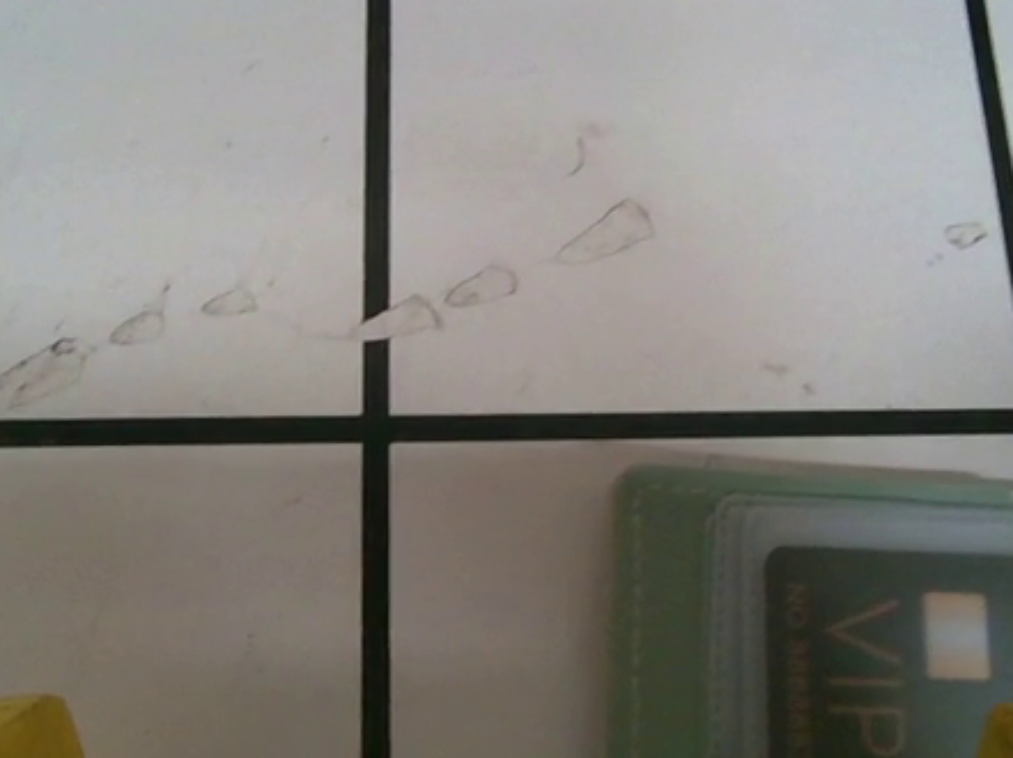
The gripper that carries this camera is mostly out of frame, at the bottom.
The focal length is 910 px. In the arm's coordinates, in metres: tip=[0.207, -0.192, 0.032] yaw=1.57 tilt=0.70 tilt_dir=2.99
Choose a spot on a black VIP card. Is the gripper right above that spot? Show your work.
Black VIP card: pixel (894, 648)
Spot straight below the gripper: (501, 720)
Offset right in the image ≈ 0.050 m
Offset up in the image ≈ 0.009 m
Image right, in the arm's axes = (cos(yaw), sin(yaw)) = (cos(1.57), sin(1.57)) = (0.001, 1.000)
Image up, in the arm's axes = (-sin(yaw), cos(yaw)) = (-1.000, 0.001)
Move = offset right × image right + offset up × image up = 0.050 × (0.001, 1.000) + 0.009 × (-1.000, 0.001) = (-0.009, 0.050) m
New position = tip + move = (0.207, -0.192) + (-0.009, 0.050) = (0.198, -0.142) m
Distance to move = √((-0.009)² + 0.050²) = 0.051 m
Lined up (within 0.02 m)? 0.051 ≥ 0.02, so no
